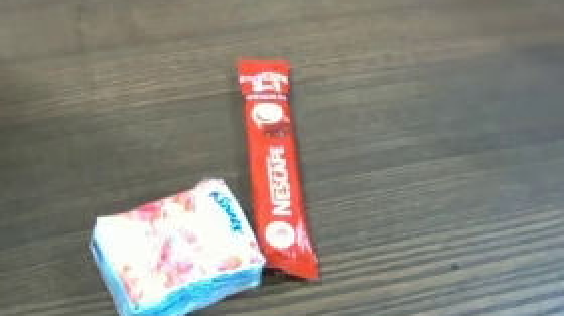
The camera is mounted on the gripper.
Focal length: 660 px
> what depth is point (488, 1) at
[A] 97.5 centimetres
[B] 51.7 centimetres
B
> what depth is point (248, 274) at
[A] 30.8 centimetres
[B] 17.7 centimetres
A
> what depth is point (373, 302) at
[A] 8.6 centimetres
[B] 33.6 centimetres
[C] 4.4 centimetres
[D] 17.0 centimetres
B
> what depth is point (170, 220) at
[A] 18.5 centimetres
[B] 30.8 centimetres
B
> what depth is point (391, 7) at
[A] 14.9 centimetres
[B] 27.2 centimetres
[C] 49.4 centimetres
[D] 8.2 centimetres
C
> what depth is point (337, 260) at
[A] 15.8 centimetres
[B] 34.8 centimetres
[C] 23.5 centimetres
B
